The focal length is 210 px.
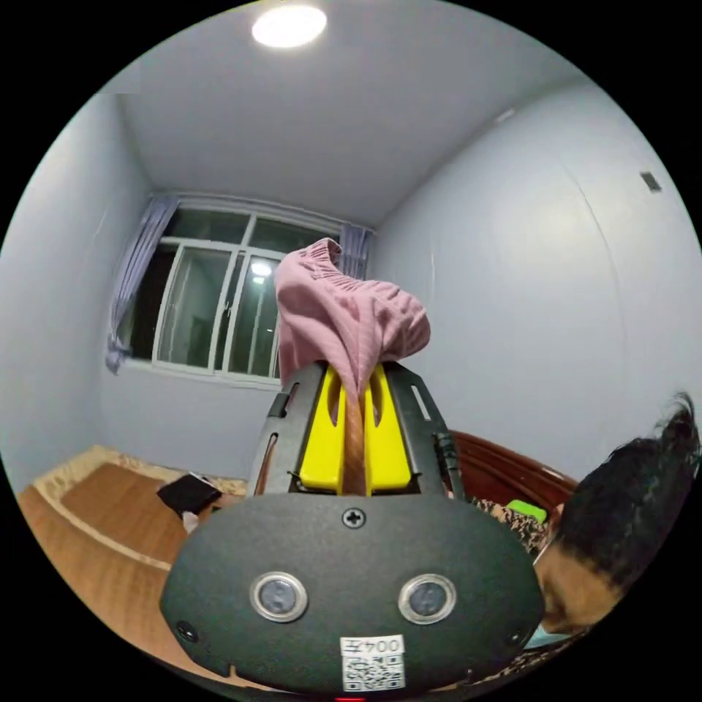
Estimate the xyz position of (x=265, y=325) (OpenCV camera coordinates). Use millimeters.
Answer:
(-1053, -387, 2271)

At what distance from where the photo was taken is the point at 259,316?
225.2cm

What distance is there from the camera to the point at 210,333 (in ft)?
6.677

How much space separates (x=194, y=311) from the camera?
1.947 m

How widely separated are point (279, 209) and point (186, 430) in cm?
289.1

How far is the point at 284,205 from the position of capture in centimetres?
215.8

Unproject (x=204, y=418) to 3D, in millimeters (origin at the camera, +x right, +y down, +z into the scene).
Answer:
(-1627, 647, 1827)

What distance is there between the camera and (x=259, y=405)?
7.091 ft

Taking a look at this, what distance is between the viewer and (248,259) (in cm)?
217.9

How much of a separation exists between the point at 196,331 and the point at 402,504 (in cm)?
268.1

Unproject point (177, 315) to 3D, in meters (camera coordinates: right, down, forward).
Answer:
(-2.070, -0.503, 1.845)

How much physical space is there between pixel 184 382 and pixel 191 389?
11.3 centimetres

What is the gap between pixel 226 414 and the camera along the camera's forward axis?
1967mm

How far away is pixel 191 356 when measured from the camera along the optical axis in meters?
1.927

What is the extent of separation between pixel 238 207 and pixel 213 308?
1365 millimetres

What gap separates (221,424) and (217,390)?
372mm

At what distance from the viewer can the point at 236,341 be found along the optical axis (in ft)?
7.141

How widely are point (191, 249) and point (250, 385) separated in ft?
6.133
